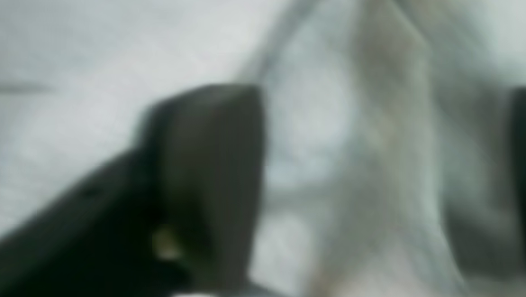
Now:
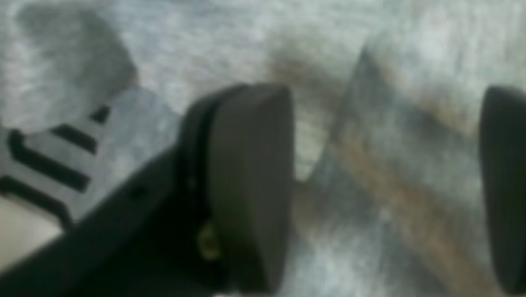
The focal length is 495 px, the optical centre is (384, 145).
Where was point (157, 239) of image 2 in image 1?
on the gripper
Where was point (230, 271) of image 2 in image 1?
on the gripper
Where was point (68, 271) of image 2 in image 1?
on the gripper
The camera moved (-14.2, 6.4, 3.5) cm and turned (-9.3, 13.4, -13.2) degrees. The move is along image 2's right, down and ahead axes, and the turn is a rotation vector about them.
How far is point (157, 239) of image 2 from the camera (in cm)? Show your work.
Match in image 1: it moves with the camera, so can't triangulate
Depth ≈ 7.4 cm
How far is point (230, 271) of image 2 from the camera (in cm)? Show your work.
Match in image 1: it moves with the camera, so can't triangulate
Depth ≈ 9.1 cm
